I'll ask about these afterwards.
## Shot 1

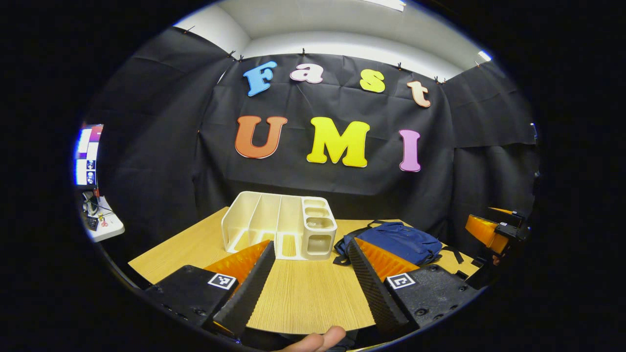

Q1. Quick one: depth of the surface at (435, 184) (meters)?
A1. Approximately 0.742m.

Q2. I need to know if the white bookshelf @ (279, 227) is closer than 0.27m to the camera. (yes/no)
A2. No

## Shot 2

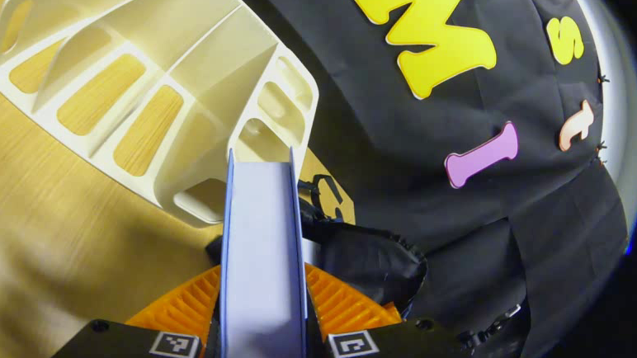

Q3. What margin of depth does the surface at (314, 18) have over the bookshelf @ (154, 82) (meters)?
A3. Something like 0.157m.

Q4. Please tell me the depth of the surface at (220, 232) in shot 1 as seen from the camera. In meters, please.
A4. The camera is 0.514m from the surface at (220, 232) in shot 1.

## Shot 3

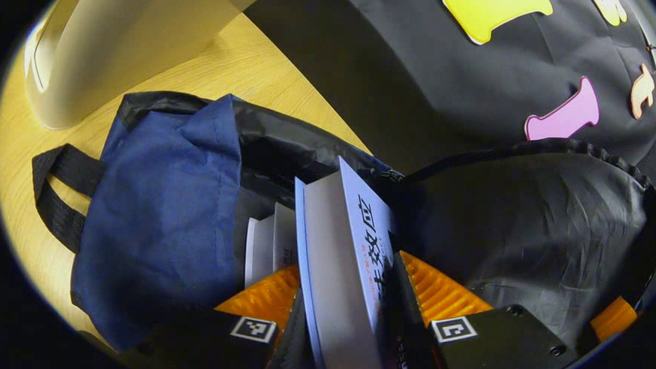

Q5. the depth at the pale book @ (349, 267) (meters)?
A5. Depth: 0.105m.

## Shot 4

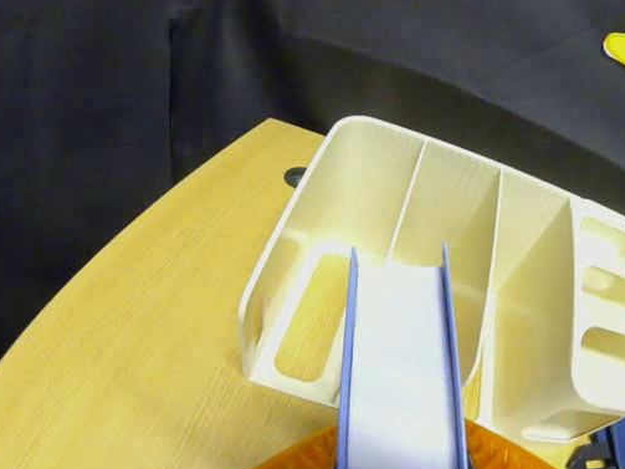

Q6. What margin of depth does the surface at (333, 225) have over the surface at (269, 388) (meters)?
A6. The surface at (333, 225) is farther by 0.126m.

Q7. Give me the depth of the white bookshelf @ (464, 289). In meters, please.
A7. Roughly 0.448m.

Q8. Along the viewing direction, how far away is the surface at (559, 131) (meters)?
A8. Around 0.493m.

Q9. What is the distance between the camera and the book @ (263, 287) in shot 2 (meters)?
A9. Close to 0.101m.

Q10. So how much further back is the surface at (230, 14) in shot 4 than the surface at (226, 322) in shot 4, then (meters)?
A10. By about 0.228m.

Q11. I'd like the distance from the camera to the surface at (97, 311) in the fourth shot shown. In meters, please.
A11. Close to 0.371m.

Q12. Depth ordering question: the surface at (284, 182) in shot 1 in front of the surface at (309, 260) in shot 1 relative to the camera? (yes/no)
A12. No

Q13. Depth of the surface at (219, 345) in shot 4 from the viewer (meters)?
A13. Roughly 0.364m from the viewpoint.

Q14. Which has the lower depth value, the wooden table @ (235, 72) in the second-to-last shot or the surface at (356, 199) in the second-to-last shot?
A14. the surface at (356, 199) in the second-to-last shot

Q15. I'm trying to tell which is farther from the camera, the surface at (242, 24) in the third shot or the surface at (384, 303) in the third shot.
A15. the surface at (242, 24) in the third shot

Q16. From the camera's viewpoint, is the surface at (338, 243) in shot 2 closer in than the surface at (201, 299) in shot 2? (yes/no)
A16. No

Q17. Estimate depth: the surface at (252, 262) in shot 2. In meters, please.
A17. 0.108m from the camera.

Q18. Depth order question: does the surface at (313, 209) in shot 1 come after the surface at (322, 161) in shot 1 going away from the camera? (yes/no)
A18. No

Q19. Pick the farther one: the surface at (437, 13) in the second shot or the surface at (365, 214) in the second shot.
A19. That would be the surface at (365, 214) in the second shot.

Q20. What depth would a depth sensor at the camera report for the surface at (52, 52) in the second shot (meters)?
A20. About 0.153m.

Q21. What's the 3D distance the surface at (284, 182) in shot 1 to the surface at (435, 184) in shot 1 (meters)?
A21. I get 0.920m.

